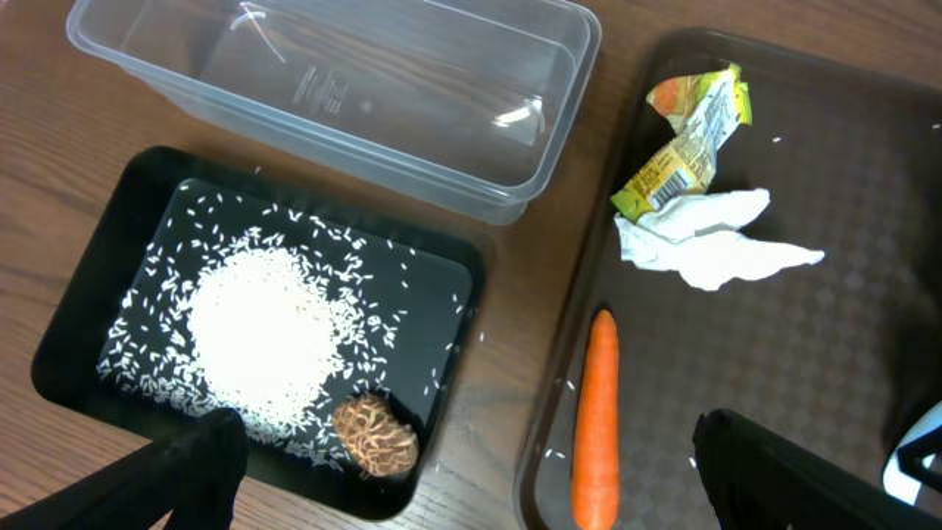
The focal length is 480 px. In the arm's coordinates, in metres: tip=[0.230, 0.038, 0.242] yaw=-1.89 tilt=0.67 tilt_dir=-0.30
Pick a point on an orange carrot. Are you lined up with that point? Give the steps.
Orange carrot: at (596, 420)
Going straight down, the gripper lands at: (477, 387)
Offset right in the image ~ 0.079 m
Offset up in the image ~ -0.020 m
Image right, in the arm's axes = (cos(yaw), sin(yaw)) = (cos(-1.89), sin(-1.89)) = (-0.314, -0.949)
Image up, in the arm's axes = (-sin(yaw), cos(yaw)) = (0.949, -0.314)
Move = offset right * image right + offset up * image up = 0.079 * (-0.314, -0.949) + (-0.020) * (0.949, -0.314) = (-0.044, -0.069) m
Target = tip + move = (0.230, 0.038) + (-0.044, -0.069) = (0.186, -0.031) m
Length of the move = sqrt((-0.044)**2 + (-0.069)**2) = 0.082 m
Lined up (within 0.02 m)? 0.082 >= 0.02, so no
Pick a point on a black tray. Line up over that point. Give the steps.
Black tray: at (802, 348)
Going straight down, the gripper lands at: (477, 387)
Offset right in the image ~ 0.233 m
Offset up in the image ~ 0.030 m
Image right, in the arm's axes = (cos(yaw), sin(yaw)) = (cos(-1.89), sin(-1.89)) = (-0.314, -0.949)
Image up, in the arm's axes = (-sin(yaw), cos(yaw)) = (0.949, -0.314)
Move = offset right * image right + offset up * image up = 0.233 * (-0.314, -0.949) + 0.030 * (0.949, -0.314) = (-0.045, -0.231) m
Target = tip + move = (0.230, 0.038) + (-0.045, -0.231) = (0.185, -0.193) m
Length of the move = sqrt((-0.045)**2 + (-0.231)**2) = 0.235 m
Lined up before moving (within 0.02 m)? 0.235 >= 0.02, so no
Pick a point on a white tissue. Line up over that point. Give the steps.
White tissue: at (685, 240)
Going straight down, the gripper lands at: (477, 387)
Offset right in the image ~ 0.142 m
Offset up in the image ~ 0.100 m
Image right, in the arm's axes = (cos(yaw), sin(yaw)) = (cos(-1.89), sin(-1.89)) = (-0.314, -0.949)
Image up, in the arm's axes = (-sin(yaw), cos(yaw)) = (0.949, -0.314)
Move = offset right * image right + offset up * image up = 0.142 * (-0.314, -0.949) + 0.100 * (0.949, -0.314) = (0.050, -0.166) m
Target = tip + move = (0.230, 0.038) + (0.050, -0.166) = (0.280, -0.128) m
Length of the move = sqrt(0.050**2 + (-0.166)**2) = 0.173 m
Lined up before moving (within 0.02 m)? 0.173 >= 0.02, so no
